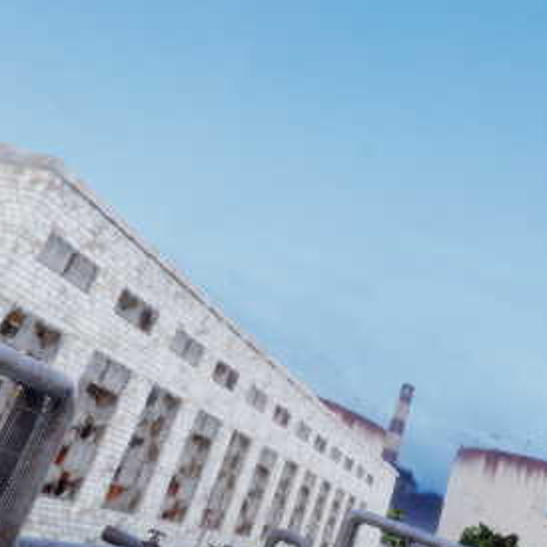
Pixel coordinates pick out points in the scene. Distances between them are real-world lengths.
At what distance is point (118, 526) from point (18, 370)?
1507cm

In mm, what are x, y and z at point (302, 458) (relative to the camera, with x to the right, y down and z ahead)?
(2048, 12693, 45586)

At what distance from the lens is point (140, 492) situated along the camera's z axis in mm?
28783

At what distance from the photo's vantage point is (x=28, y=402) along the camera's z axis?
16944 mm

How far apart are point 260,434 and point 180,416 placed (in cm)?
953

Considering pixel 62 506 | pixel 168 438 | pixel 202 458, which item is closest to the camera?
pixel 62 506

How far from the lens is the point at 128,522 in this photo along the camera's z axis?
91.8 ft

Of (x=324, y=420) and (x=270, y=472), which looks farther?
(x=324, y=420)

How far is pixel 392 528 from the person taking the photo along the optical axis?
104 feet

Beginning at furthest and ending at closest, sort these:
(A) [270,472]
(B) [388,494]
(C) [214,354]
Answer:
1. (B) [388,494]
2. (A) [270,472]
3. (C) [214,354]

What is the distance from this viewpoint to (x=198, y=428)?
69.3 m

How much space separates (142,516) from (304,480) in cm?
2314

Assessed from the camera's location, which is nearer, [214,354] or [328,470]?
[214,354]

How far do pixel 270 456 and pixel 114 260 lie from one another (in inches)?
901

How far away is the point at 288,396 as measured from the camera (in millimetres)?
41142

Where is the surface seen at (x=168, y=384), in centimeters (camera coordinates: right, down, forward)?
(-457, 477, 2857)

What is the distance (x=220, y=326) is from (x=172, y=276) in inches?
218

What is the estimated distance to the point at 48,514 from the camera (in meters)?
23.4

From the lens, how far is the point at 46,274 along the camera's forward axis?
2086cm

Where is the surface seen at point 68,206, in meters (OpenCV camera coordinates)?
(-6.72, -2.25, 21.06)

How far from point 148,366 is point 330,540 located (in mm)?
35563

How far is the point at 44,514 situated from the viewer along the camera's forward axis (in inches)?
915

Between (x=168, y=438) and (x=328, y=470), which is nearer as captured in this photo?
(x=168, y=438)
